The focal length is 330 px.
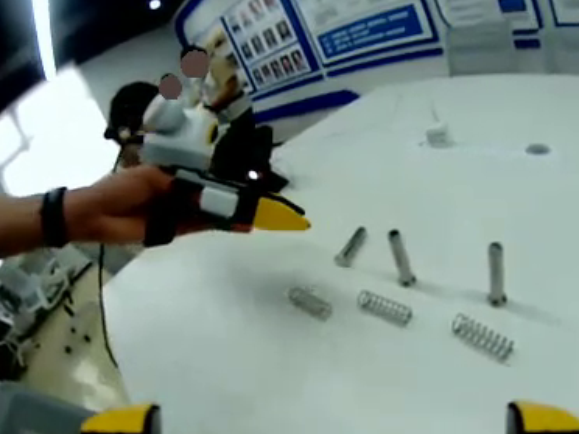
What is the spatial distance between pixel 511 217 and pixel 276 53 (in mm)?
3284

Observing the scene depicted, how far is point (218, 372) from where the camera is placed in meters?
0.293

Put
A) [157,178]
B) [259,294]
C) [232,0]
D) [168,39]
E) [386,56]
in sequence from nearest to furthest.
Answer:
1. [157,178]
2. [259,294]
3. [386,56]
4. [232,0]
5. [168,39]

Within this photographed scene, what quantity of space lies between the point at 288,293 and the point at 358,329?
0.093 m

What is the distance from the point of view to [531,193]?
303mm

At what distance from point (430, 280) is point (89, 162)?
4.468 meters

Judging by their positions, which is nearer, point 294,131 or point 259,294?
point 259,294

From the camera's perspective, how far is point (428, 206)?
0.374m

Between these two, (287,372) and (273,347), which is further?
(273,347)

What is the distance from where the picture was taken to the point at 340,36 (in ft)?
7.955

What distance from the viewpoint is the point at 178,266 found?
0.549 meters

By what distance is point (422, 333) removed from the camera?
230mm

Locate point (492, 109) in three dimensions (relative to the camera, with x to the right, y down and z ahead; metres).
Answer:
(0.412, -0.240, 0.564)

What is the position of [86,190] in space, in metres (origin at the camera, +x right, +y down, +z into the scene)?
(-0.199, -0.031, 0.275)

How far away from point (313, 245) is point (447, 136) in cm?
29.0

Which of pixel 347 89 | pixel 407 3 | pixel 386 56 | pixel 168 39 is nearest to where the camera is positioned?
pixel 407 3

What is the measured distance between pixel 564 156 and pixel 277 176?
0.498 meters

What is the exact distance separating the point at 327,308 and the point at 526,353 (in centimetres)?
18.0

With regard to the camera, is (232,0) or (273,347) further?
(232,0)

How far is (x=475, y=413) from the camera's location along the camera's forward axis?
15.5cm

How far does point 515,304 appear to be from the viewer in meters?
0.206

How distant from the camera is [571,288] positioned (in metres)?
0.186

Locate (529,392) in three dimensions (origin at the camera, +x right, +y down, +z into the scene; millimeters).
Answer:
(152, 110, 144)
